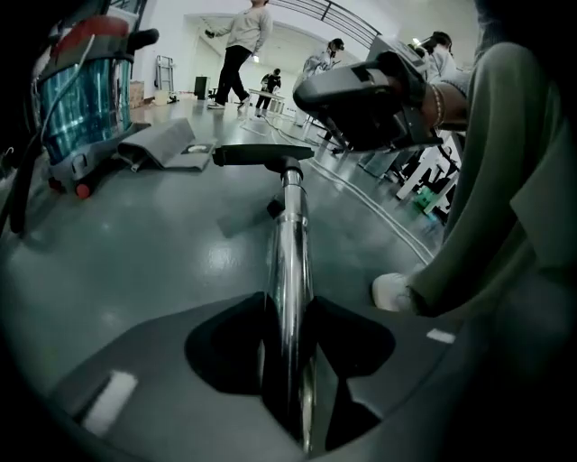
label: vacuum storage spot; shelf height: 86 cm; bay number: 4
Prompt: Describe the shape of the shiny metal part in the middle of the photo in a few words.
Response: long, straight cylinder

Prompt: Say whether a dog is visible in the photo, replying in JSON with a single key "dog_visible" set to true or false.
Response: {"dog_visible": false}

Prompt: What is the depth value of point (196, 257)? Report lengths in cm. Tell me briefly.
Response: Around 18.4 centimeters.

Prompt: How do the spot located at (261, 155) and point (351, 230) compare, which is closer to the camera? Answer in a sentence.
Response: The spot located at (261, 155) is nearer.

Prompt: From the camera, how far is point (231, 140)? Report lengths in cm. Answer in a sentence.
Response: It's about 54.7 centimeters away.

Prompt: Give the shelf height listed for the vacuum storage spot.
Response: 86 cm

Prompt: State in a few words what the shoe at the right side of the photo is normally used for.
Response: protecting a foot while walking

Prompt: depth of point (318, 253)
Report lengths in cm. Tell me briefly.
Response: Depth: 27.2 centimeters.

